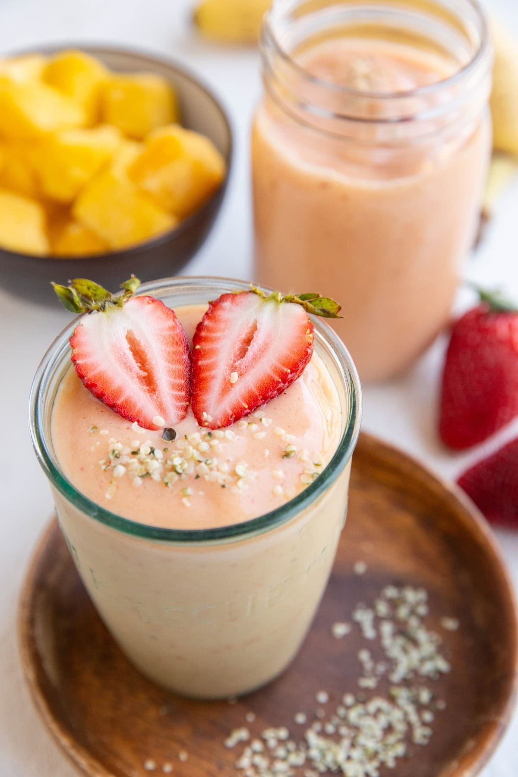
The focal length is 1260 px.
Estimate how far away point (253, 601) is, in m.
0.332
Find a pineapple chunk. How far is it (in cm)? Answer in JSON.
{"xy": [119, 210], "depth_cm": 45.1}
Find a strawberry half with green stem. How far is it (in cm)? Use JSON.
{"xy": [129, 352], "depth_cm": 32.0}
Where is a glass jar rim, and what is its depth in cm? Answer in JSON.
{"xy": [215, 532], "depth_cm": 29.4}
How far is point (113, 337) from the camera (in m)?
0.319
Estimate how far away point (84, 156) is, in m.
0.457
